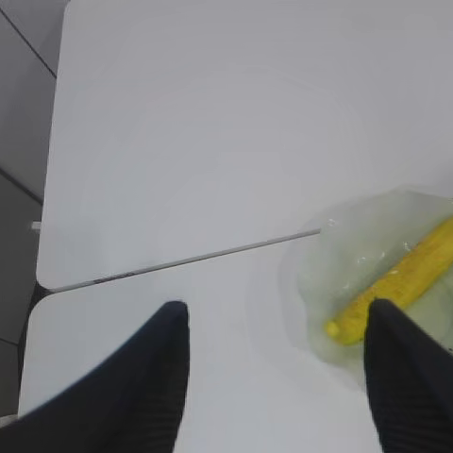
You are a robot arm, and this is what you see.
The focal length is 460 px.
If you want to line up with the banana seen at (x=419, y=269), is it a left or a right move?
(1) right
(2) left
1
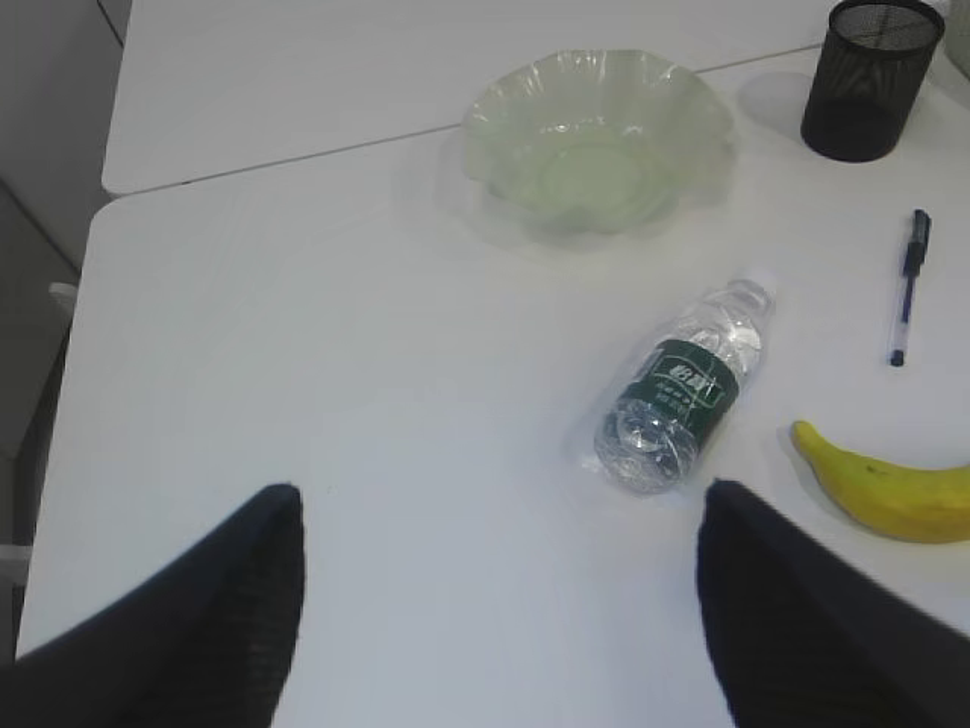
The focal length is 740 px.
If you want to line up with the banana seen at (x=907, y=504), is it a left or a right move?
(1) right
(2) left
1
